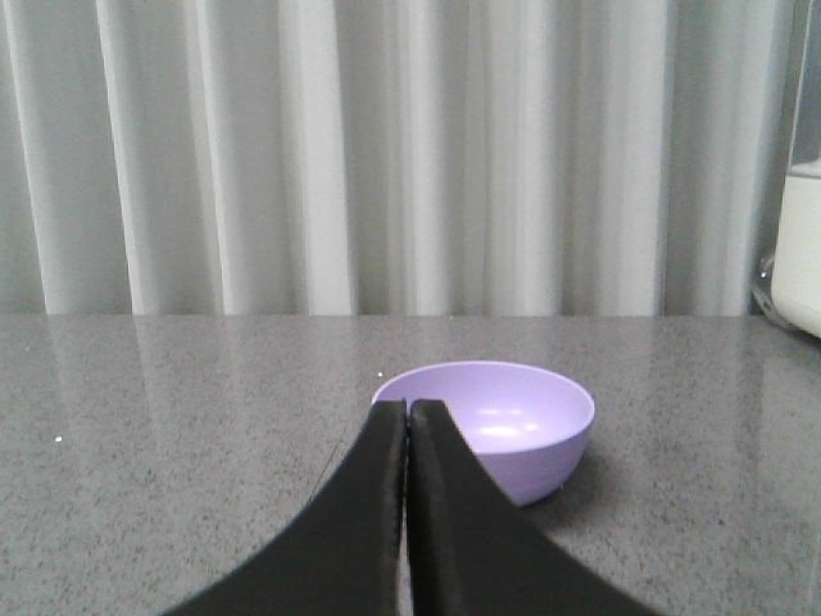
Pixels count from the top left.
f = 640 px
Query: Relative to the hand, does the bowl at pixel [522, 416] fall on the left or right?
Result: Right
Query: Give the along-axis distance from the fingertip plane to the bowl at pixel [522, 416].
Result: 274 millimeters
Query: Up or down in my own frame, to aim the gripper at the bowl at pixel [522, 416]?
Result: Down
